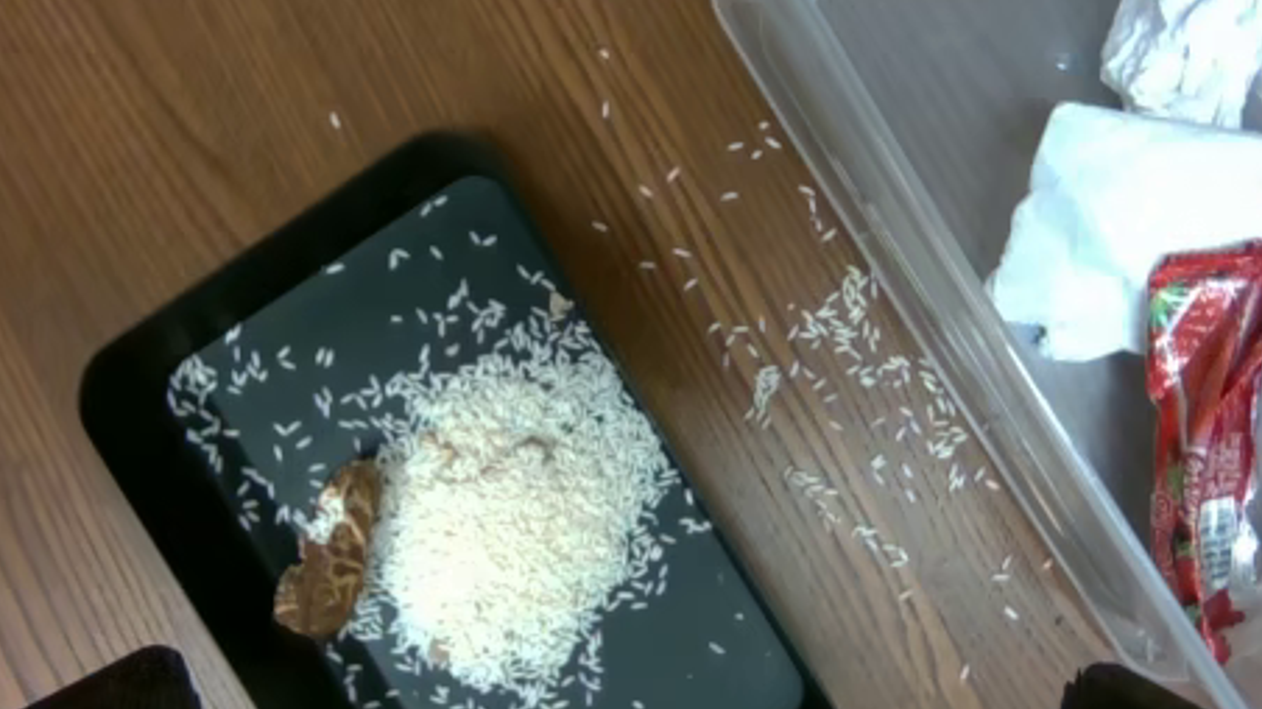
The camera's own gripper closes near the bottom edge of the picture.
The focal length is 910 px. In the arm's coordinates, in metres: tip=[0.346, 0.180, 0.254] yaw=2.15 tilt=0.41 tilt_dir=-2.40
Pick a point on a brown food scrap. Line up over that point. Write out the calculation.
Brown food scrap: at (325, 581)
Where the gripper would land: (678, 431)
Gap right in the picture ≈ -0.134 m
Gap up in the picture ≈ -0.059 m
Picture right, in the arm's axes = (cos(yaw), sin(yaw)) = (cos(2.15), sin(2.15)) = (-0.547, 0.837)
Picture up, in the arm's axes = (-sin(yaw), cos(yaw)) = (-0.837, -0.547)
Move = gap right · picture right + gap up · picture up = -0.134 · (-0.547, 0.837) + (-0.059) · (-0.837, -0.547) = (0.123, -0.080) m
Goal = tip + move = (0.346, 0.180) + (0.123, -0.080) = (0.469, 0.100) m
Distance to move = √(0.123² + (-0.080)²) = 0.147 m
Lined up already (within 0.02 m)? 0.147 ≥ 0.02, so no
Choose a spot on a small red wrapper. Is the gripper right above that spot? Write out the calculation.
Small red wrapper: at (1235, 294)
Where the gripper would land: (678, 431)
Gap right in the picture ≈ 0.183 m
Gap up in the picture ≈ 0.053 m
Picture right, in the arm's axes = (cos(yaw), sin(yaw)) = (cos(2.15), sin(2.15)) = (-0.547, 0.837)
Picture up, in the arm's axes = (-sin(yaw), cos(yaw)) = (-0.837, -0.547)
Move = gap right · picture right + gap up · picture up = 0.183 · (-0.547, 0.837) + 0.053 · (-0.837, -0.547) = (-0.144, 0.124) m
Goal = tip + move = (0.346, 0.180) + (-0.144, 0.124) = (0.202, 0.304) m
Distance to move = √((-0.144)² + 0.124²) = 0.190 m
Lined up (within 0.02 m)? 0.190 ≥ 0.02, so no
